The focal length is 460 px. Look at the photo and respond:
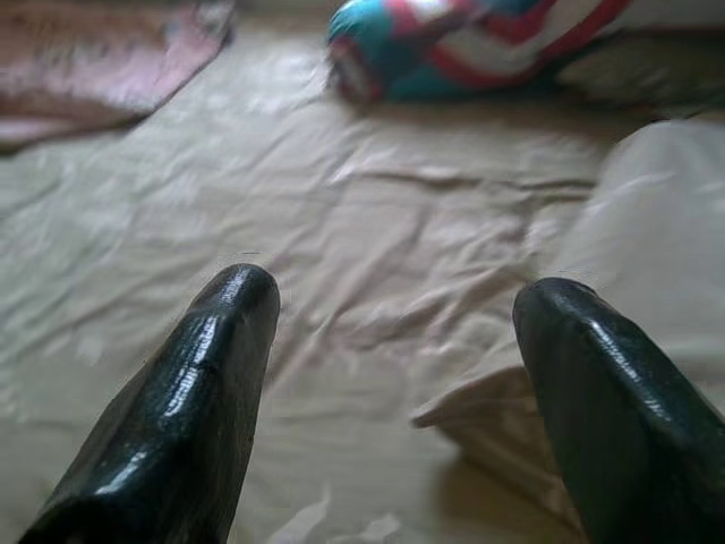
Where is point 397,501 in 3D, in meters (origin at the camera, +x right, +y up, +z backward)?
(0.027, -0.187, -0.365)

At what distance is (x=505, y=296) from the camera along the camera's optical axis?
530mm

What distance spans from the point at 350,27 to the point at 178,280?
0.585 m

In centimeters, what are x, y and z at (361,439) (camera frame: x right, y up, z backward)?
(-0.2, -15.1, -40.6)

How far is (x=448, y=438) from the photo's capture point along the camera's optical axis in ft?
1.282

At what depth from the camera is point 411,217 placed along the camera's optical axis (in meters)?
0.652

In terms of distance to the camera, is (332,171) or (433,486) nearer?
(433,486)

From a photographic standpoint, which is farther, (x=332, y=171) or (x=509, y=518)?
(x=332, y=171)

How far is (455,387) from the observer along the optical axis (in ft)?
1.186

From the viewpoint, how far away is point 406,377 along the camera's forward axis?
1.487 ft

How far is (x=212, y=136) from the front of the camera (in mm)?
818

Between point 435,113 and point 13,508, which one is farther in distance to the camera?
point 435,113

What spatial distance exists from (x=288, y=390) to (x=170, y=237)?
30.2 cm

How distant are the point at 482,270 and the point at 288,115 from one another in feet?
1.736

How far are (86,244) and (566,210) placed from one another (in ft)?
2.213

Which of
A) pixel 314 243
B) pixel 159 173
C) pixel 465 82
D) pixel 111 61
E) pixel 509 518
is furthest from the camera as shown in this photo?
pixel 111 61

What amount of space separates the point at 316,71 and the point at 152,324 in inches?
29.36

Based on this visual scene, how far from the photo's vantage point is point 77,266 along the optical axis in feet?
1.855

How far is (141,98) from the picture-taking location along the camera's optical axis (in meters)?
0.886

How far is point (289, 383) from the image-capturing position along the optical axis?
44.7 cm

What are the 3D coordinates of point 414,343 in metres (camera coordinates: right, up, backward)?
(0.054, -0.077, -0.481)

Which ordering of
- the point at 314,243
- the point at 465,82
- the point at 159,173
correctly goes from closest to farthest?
the point at 314,243
the point at 159,173
the point at 465,82

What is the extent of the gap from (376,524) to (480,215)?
44.0 centimetres
